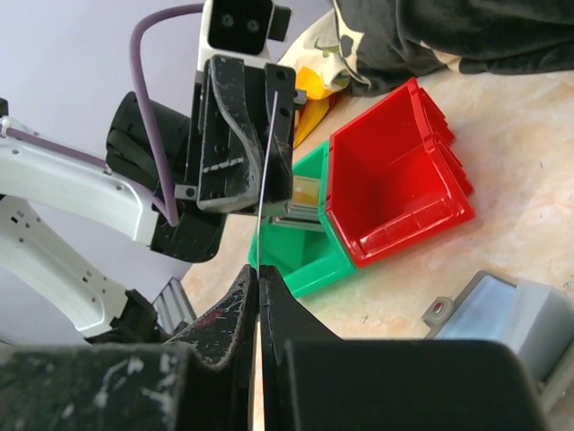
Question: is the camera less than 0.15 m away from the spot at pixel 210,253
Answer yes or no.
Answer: No

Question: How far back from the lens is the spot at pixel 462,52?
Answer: Approx. 0.458 m

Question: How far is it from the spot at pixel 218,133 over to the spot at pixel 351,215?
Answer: Approx. 0.206 m

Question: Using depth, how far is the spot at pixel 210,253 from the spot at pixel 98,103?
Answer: Approx. 0.517 m

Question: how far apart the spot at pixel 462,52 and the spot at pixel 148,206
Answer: Approx. 0.393 m

